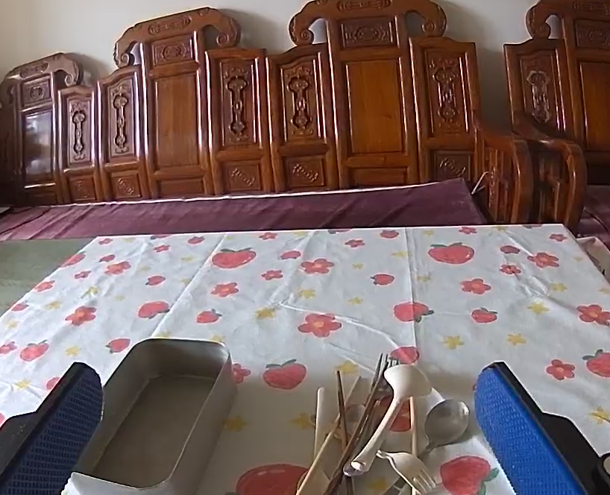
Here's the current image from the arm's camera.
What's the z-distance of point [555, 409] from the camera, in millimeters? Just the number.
408
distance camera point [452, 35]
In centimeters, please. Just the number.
137.8
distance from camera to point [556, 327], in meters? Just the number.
0.533
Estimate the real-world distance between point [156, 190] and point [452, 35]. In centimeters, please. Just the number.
120.1
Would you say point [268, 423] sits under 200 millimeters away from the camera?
no
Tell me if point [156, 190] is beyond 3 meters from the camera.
no
